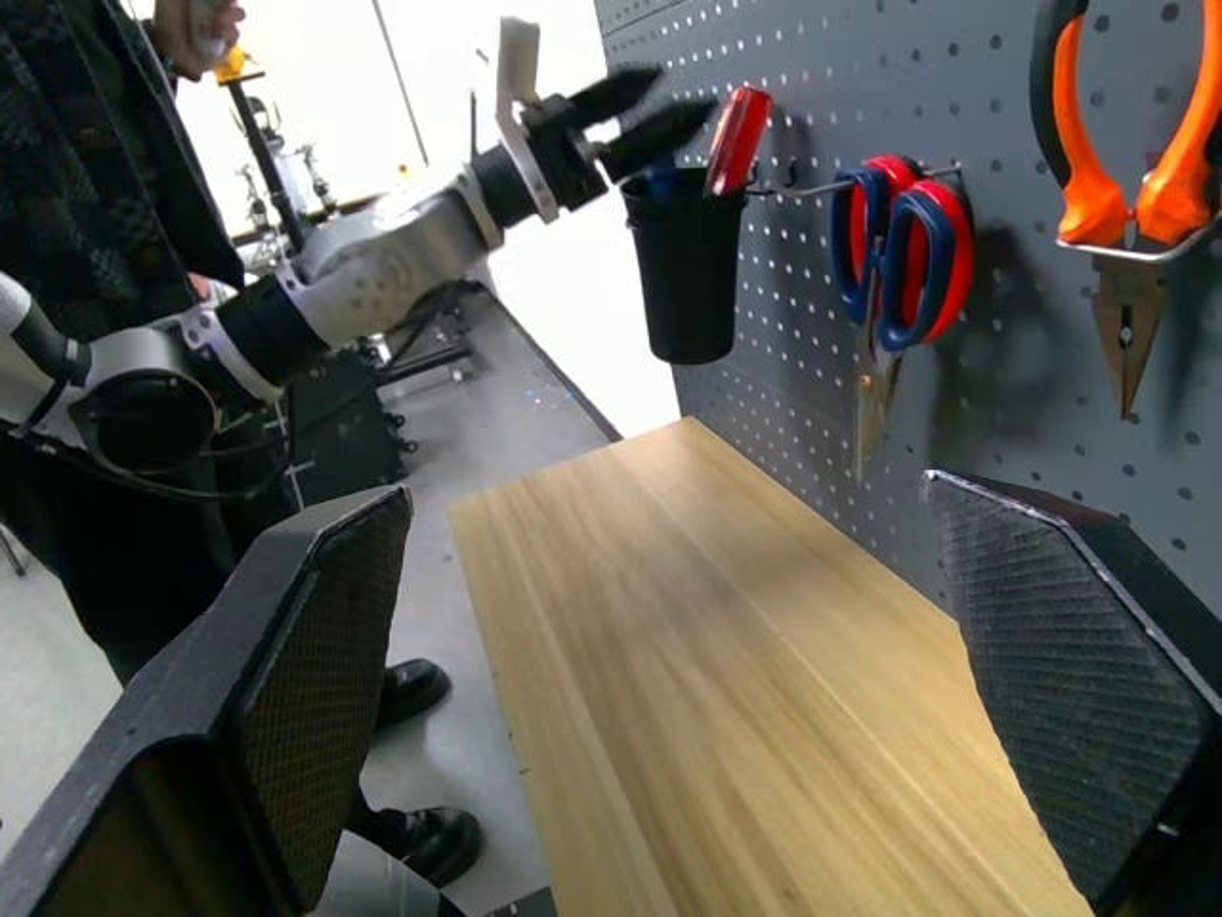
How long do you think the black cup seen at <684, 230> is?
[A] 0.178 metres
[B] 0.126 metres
[B] 0.126 metres
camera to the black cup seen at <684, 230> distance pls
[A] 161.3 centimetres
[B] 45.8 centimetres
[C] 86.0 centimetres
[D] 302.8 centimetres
[B] 45.8 centimetres
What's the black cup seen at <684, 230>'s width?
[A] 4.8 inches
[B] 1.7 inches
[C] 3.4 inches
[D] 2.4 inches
[D] 2.4 inches
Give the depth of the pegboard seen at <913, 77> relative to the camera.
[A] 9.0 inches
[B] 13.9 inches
[B] 13.9 inches
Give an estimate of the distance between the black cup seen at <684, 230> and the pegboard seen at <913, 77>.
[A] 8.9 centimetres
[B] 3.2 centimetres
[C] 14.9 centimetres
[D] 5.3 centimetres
[C] 14.9 centimetres
